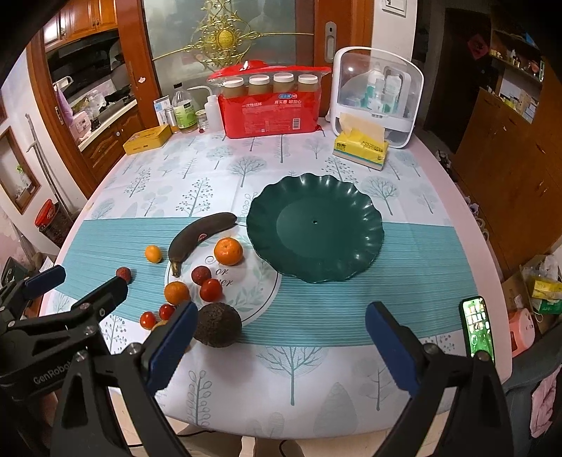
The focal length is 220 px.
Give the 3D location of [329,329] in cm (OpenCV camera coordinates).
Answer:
(6.8, 12.5, 28.3)

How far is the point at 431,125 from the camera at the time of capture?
230.4cm

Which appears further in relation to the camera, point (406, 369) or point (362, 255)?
point (362, 255)

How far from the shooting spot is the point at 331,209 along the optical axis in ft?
1.326

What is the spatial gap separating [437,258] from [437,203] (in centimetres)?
17.4

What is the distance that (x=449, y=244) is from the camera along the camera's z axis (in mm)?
355

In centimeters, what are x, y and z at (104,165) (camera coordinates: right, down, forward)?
(-132.3, -56.9, 111.4)

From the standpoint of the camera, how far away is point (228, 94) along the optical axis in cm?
46.2

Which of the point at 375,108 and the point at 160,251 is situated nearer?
the point at 160,251

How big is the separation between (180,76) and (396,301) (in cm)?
96.1

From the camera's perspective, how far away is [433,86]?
196.0 cm

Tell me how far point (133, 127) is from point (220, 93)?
5.144ft

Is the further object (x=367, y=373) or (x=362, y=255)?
(x=362, y=255)

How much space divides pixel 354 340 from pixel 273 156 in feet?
1.514

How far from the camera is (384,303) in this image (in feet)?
0.980

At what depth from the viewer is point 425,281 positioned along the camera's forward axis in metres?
0.313

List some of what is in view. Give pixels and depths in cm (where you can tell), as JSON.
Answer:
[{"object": "green plate", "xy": [355, 207], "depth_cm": 39.8}, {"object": "phone", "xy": [478, 325]}]

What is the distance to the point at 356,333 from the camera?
27.6 cm
